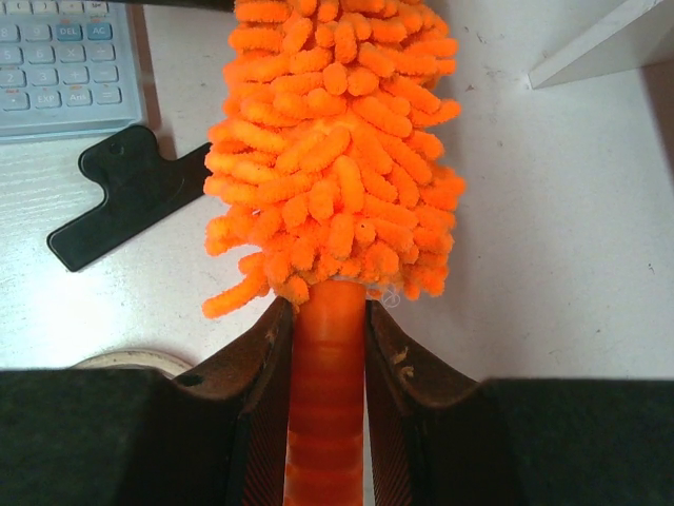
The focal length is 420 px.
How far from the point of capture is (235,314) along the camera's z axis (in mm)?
217

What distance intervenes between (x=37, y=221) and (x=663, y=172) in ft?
1.27

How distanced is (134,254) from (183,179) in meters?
0.04

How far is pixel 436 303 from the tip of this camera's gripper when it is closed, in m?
0.11

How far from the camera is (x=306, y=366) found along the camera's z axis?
0.404 ft

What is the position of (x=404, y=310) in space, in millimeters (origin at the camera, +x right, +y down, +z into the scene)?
(39, 30, 238)

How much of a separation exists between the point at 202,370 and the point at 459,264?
0.641 feet

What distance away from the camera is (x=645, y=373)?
0.892ft

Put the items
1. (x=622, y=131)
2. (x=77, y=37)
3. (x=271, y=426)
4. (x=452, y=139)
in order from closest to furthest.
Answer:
(x=271, y=426) < (x=77, y=37) < (x=452, y=139) < (x=622, y=131)

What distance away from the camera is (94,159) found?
189 millimetres

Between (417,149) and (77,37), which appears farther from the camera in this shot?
(77,37)

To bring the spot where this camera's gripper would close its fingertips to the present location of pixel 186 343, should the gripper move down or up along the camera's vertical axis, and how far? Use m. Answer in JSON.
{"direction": "down", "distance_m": 0.026}

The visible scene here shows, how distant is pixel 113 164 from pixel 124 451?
19.1 centimetres

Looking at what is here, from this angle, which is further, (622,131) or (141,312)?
(622,131)

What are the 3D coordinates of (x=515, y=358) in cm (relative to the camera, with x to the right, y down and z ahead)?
(10.9, 6.1, 25.1)

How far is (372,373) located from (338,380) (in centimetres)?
2.1

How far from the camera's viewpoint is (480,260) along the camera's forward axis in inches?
9.91

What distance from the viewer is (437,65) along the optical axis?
5.71 inches

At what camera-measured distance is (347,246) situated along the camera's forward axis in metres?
0.12

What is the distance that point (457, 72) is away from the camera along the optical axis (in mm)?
259

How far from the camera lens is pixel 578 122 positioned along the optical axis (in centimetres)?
27.7

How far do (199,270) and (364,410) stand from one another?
0.404ft

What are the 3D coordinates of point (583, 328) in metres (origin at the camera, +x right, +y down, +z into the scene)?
(0.158, 0.045, 0.264)

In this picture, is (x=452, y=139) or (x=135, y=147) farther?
(x=452, y=139)

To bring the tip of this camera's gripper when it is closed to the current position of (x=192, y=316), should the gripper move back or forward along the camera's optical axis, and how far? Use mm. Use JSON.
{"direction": "forward", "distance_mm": 62}

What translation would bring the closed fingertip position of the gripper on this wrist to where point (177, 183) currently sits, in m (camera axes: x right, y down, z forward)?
(-0.077, -0.054, 0.057)

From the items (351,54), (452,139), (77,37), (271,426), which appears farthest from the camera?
(452,139)
